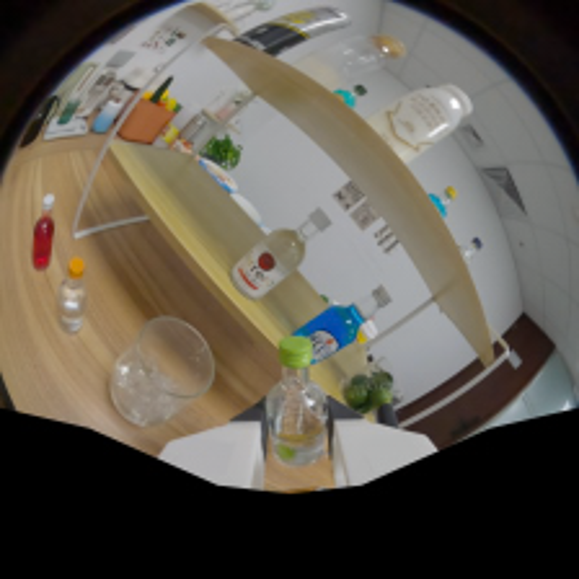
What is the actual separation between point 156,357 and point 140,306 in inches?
4.87

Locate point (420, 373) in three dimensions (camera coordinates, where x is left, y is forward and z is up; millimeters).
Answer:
(-1577, 2273, -998)

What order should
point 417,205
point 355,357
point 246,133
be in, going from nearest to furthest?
1. point 417,205
2. point 355,357
3. point 246,133

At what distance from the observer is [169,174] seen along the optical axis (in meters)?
0.22

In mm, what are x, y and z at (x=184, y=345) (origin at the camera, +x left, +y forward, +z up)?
(85, 166, -44)

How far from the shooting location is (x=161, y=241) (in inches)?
14.89

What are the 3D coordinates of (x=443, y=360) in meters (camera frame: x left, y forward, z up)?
(-1.845, 2.156, -0.836)

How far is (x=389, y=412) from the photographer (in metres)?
0.18

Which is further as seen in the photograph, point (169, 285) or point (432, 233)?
point (169, 285)

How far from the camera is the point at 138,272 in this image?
0.29 meters

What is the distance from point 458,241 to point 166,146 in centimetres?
234.2

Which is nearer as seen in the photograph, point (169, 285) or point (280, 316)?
point (280, 316)

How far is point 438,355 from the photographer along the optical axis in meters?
2.15

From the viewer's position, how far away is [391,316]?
6.844ft

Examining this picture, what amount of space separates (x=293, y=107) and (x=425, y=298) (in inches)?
87.99

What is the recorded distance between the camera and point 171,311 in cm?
31.3

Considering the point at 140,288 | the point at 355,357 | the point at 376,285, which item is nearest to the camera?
the point at 140,288

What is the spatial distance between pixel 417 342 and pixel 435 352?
0.33 m

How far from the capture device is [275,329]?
0.21m

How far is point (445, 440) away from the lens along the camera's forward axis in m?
1.59

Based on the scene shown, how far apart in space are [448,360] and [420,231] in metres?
2.82

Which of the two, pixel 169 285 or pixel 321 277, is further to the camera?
pixel 321 277

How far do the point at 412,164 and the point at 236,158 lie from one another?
1487 millimetres
